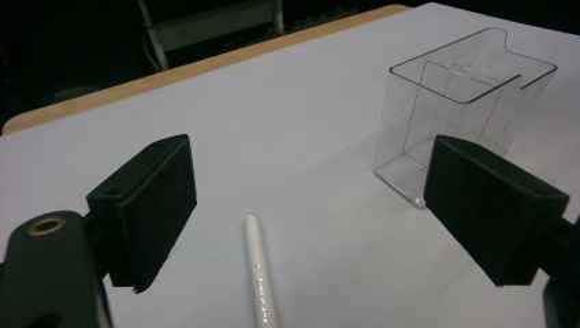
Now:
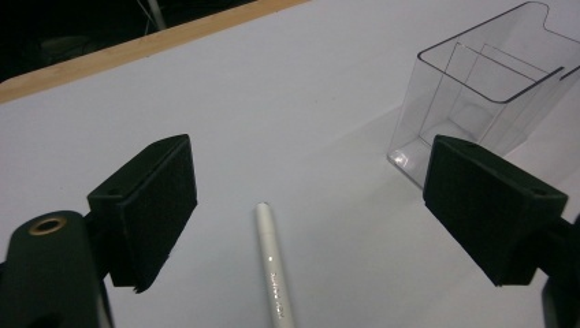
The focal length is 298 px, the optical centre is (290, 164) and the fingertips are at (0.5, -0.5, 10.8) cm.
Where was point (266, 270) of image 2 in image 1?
[253, 277]
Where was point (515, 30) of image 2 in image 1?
[481, 53]
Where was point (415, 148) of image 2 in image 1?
[399, 163]
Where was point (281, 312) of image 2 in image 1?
[266, 316]
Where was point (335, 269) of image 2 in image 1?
[323, 276]
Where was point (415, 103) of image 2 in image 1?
[395, 118]
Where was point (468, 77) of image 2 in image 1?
[445, 89]
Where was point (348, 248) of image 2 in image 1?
[335, 255]
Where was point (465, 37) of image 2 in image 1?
[434, 56]
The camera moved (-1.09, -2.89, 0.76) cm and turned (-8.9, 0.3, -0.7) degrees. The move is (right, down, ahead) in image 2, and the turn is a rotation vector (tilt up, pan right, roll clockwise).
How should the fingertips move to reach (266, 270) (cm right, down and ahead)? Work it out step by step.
Match in image 1: (253, 277)
Lens distortion: small
Corrected for the turn = (253, 277) rotated by (8.9, -0.3, 0.7) degrees = (252, 226)
Parallax in y = 226 - 270 = -44 px
Pixels from centre = 226 - 164 = 62 px
Depth = (focal length × move down - pixels from centre × move ahead) / parallax = (298 × (-2.89) - 62 × 0.76) / (-44) = (-861.22 - 47.12) / (-44) = -908.34 / (-44) = 20.6 cm
Right of the camera = (x - centre x) × depth / focal length = (266 - 290) × 20.6 / 298 = -1.7 cm
Down from the camera = (y - centre y) × depth / focal length = (270 - 164) × 20.6 / 298 = 7.3 cm
From the fingertips = (right, down, depth) - fingertips = (-1.7, 7.3, 20.6) - (0.5, -0.5, 10.8) = (-2.2, 7.8, 9.8) cm
Between the fingers? no
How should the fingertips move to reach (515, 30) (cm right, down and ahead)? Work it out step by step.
Match in image 1: (481, 53)
Lens distortion: small
Corrected for the turn = (481, 53) rotated by (8.9, -0.3, 0.7) degrees = (495, 0)
Parallax in y = 0 - 30 = -30 px
Pixels from centre = 0 - 164 = -164 px
Depth = (focal length × move down - pixels from centre × move ahead) / parallax = (298 × (-2.89) - (-164) × 0.76) / (-30) = (-861.22 - (-124.64)) / (-30) = -736.58 / (-30) = 24.6 cm
Right of the camera ≈ 18.8 cm
Down from the camera ≈ -11.1 cm
From the fingertips = (right, down, depth) - fingertips = (18.8, -11.1, 24.6) - (0.5, -0.5, 10.8) = (18.3, -10.6, 13.8) cm
Between the fingers? no
